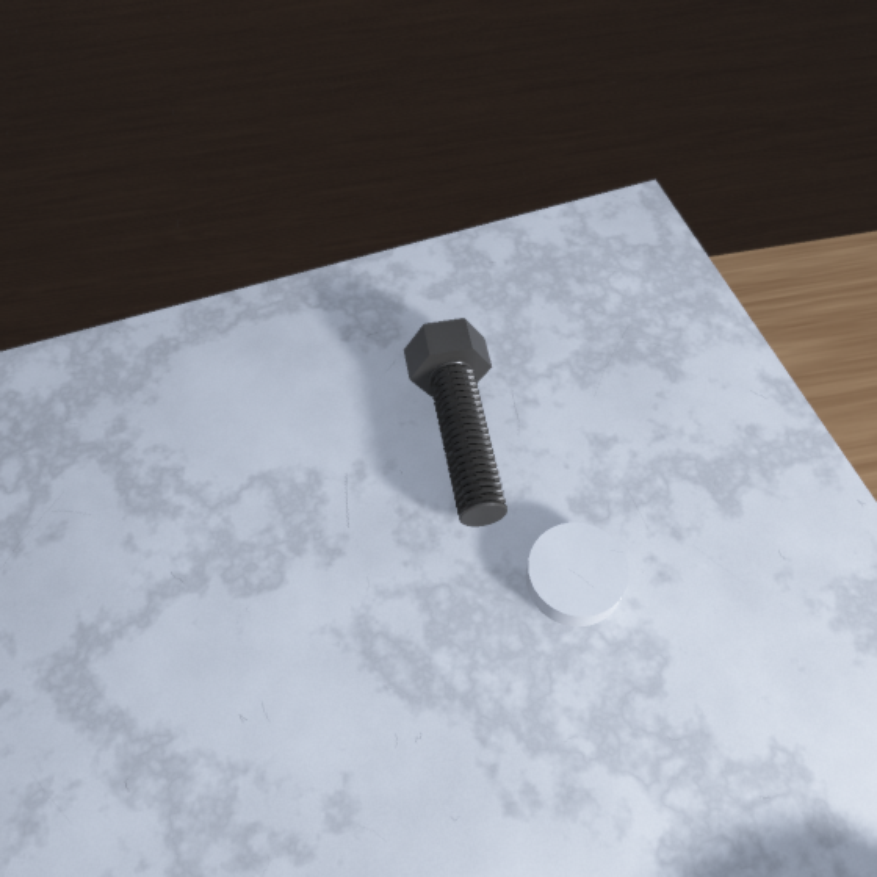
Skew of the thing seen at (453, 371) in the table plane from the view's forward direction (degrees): 10
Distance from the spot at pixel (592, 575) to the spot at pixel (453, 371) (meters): 0.100
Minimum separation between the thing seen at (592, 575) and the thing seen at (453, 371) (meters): 0.015
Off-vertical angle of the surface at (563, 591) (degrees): 90
